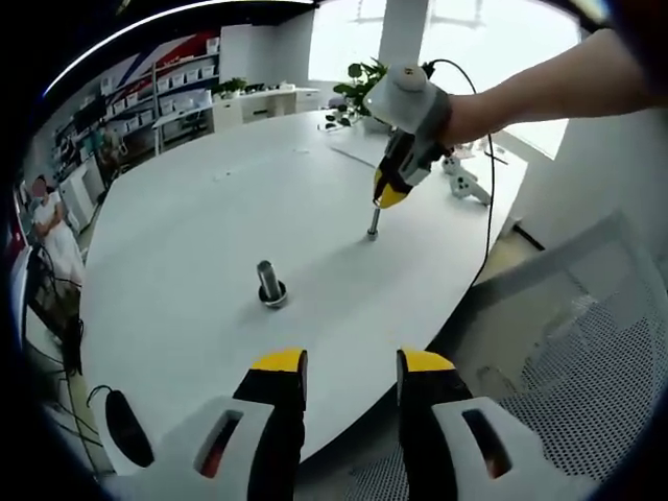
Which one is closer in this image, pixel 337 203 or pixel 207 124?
pixel 337 203

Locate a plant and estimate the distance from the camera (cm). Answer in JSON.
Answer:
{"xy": [360, 89], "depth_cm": 74.0}

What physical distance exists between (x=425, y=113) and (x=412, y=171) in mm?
77

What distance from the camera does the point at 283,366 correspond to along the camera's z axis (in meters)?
0.086

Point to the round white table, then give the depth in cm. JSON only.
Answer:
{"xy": [188, 261], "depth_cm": 30.0}

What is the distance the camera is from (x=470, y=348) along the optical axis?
26.0 cm

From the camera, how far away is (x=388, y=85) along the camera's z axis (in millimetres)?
162

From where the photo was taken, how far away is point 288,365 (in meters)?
0.087

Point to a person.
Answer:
[47,224]

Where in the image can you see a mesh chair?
[585,344]

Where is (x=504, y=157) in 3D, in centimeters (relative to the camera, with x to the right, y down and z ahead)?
(103.1, -63.8, 108.8)

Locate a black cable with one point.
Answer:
(492,188)

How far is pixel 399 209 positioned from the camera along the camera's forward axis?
1.470 feet

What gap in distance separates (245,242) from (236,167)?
33.6cm

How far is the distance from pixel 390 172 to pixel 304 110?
10.474ft

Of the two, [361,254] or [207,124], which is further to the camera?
[207,124]

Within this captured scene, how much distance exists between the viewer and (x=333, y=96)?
318.0 cm

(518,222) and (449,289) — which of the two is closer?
(449,289)

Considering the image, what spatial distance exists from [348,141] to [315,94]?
2.731 meters

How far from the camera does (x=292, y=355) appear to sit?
3.76 inches

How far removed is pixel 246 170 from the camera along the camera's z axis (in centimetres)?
52.3

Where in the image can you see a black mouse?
(127, 428)

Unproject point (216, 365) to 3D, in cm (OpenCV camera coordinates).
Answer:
(-15.6, 13.3, 20.3)
